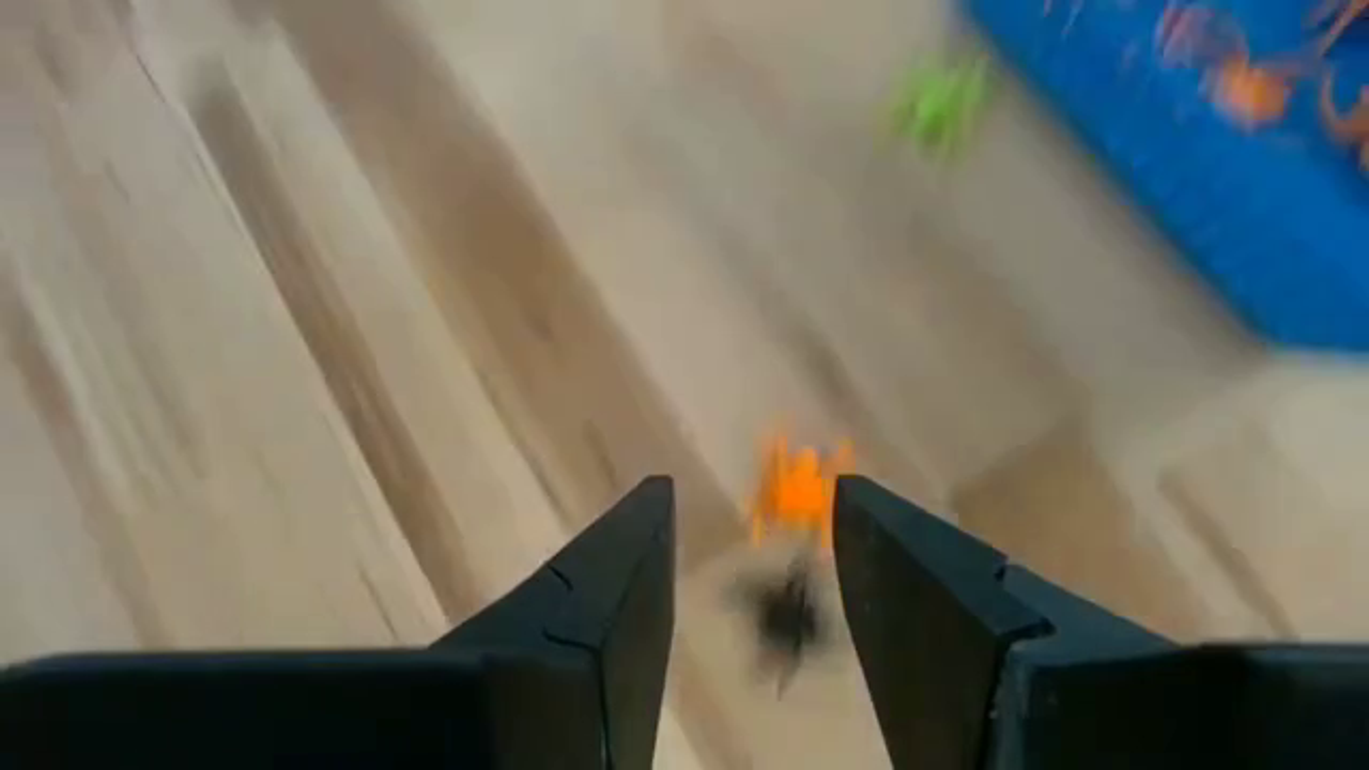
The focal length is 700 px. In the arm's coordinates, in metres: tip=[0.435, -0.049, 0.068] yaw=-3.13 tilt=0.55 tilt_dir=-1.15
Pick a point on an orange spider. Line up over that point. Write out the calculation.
Orange spider: pixel (796, 482)
Spot straight below the gripper: (805, 498)
Error right in the picture ≈ -0.002 m
Error up in the picture ≈ 0.004 m
Picture right, in the arm's axes = (cos(yaw), sin(yaw)) = (cos(-3.13), sin(-3.13)) = (-1.000, -0.012)
Picture up, in the arm's axes = (-sin(yaw), cos(yaw)) = (0.012, -1.000)
Move = error right · picture right + error up · picture up = -0.002 · (-1.000, -0.012) + 0.004 · (0.012, -1.000) = (0.002, -0.004) m
Target = tip + move = (0.435, -0.049) + (0.002, -0.004) = (0.437, -0.053) m
Length of the move = √(0.002² + (-0.004)²) = 0.004 m
Already lined up (within 0.02 m)? 0.004 < 0.02, so yes
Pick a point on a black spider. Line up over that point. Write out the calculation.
Black spider: pixel (781, 612)
Spot straight below the gripper: (805, 498)
Error right in the picture ≈ -0.006 m
Error up in the picture ≈ -0.029 m
Picture right, in the arm's axes = (cos(yaw), sin(yaw)) = (cos(-3.13), sin(-3.13)) = (-1.000, -0.012)
Picture up, in the arm's axes = (-sin(yaw), cos(yaw)) = (0.012, -1.000)
Move = error right · picture right + error up · picture up = -0.006 · (-1.000, -0.012) + (-0.029) · (0.012, -1.000) = (0.006, 0.029) m
Target = tip + move = (0.435, -0.049) + (0.006, 0.029) = (0.441, -0.020) m
Length of the move = √(0.006² + 0.029²) = 0.030 m
Already lined up (within 0.02 m)? 0.030 ≥ 0.02, so no
